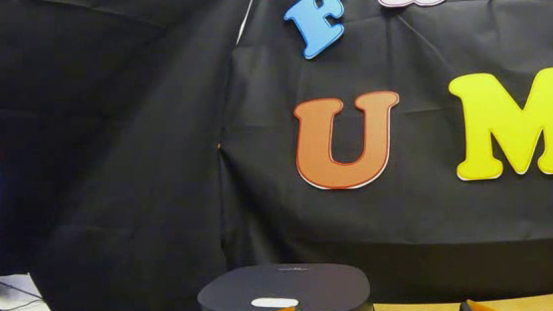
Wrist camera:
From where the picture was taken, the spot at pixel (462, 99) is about 25.1 inches away.
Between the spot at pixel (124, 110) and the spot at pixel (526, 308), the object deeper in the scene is the spot at pixel (124, 110).
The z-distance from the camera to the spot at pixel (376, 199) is 29.0 inches.
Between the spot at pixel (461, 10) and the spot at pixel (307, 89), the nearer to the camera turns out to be the spot at pixel (461, 10).
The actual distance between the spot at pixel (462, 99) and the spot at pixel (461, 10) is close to 12.8 inches.
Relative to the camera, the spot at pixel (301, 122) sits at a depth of 37.0 inches.
